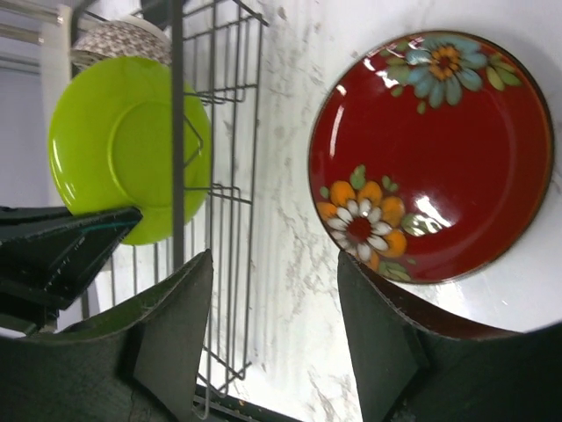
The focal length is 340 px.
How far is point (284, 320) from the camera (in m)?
0.344
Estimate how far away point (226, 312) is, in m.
0.415
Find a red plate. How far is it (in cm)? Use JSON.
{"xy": [430, 164], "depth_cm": 22.2}
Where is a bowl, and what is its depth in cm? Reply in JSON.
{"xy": [127, 37], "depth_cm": 30.9}
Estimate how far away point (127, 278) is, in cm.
64.0
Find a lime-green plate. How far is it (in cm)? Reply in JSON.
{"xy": [110, 134], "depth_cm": 24.9}
